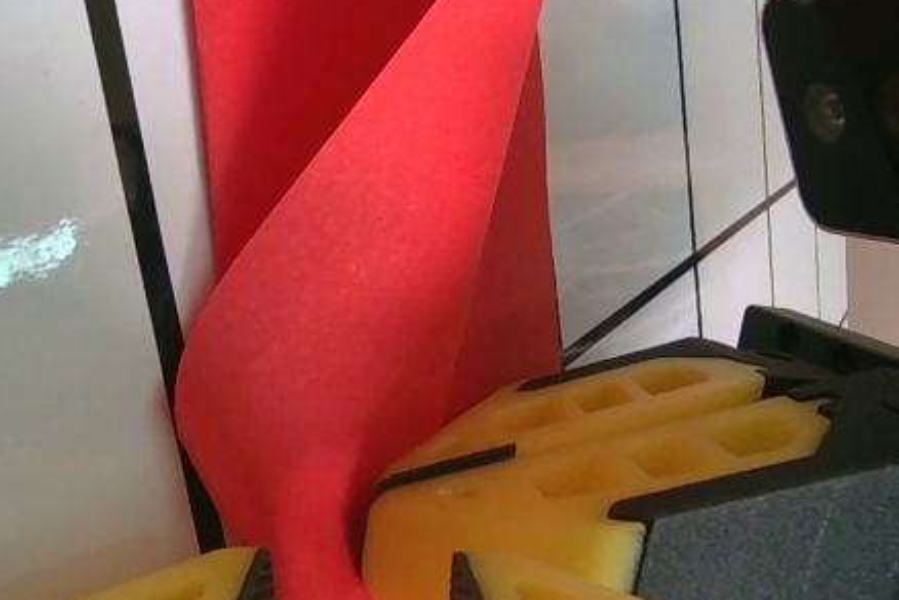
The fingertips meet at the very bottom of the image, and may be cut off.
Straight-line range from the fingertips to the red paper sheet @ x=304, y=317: 3.3 centimetres.
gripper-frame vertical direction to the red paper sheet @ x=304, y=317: Up.
